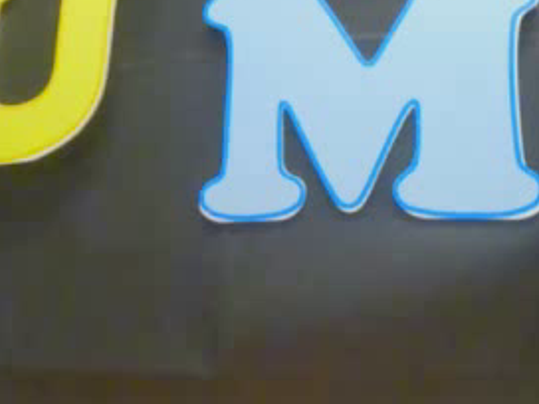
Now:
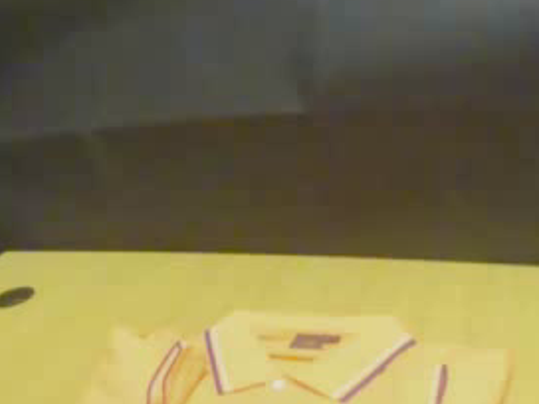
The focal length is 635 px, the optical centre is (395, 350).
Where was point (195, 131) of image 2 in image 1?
[98, 374]
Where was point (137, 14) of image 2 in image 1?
[39, 239]
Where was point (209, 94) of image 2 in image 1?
[112, 336]
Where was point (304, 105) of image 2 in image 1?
[209, 356]
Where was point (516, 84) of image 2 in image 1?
[423, 337]
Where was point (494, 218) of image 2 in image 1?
out of view
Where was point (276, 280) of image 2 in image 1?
out of view
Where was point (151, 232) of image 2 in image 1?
out of view
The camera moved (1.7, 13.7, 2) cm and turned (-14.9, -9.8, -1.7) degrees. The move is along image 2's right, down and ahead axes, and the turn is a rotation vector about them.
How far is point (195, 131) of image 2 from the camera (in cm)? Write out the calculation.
Same point in image 1: (98, 374)
Lens distortion: too large to triangulate
Estimated depth ≈ 68.7 cm
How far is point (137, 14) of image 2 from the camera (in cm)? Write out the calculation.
Same point in image 1: (39, 239)
Lens distortion: too large to triangulate
Estimated depth ≈ 62.3 cm
